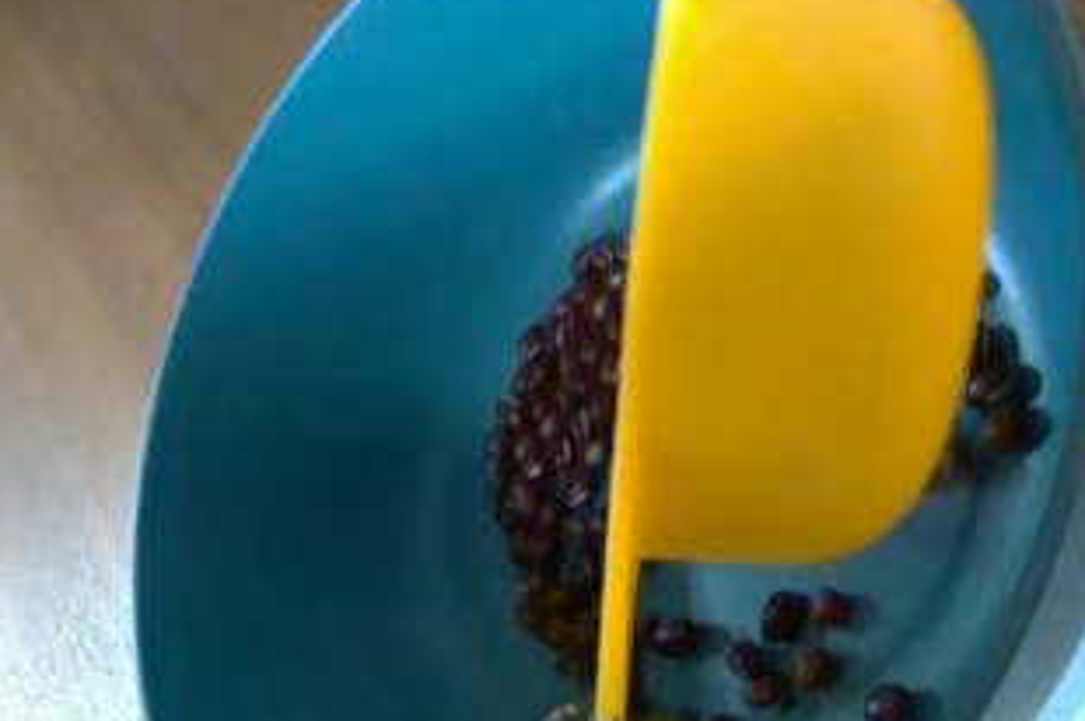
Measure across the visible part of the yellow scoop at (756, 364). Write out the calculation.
Actual size: about 2.6 cm
Endpoints: (625, 349), (955, 388)
Apparent size = sqrt((955 - 625)^2 + (388 - 349)^2) = 332 px
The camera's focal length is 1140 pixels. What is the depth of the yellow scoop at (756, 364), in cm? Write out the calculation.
Depth = focal length * actual size / apparent size = 1140 * 2.6 / 332 = 8.9 cm
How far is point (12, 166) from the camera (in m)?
0.564
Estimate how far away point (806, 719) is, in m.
0.180
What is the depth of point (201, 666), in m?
0.188
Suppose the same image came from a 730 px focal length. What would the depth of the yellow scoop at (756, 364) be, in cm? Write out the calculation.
Depth = focal length * actual size / apparent size = 730 * 2.6 / 332 = 5.7 cm
